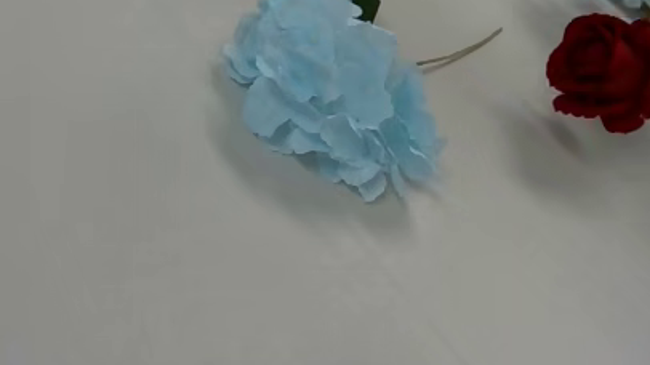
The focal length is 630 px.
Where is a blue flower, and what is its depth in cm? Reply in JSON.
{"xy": [308, 68], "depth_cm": 36.3}
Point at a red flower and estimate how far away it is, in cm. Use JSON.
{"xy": [623, 76], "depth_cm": 44.0}
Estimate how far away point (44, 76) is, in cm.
36.5
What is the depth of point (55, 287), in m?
0.295
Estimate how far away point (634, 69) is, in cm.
44.2
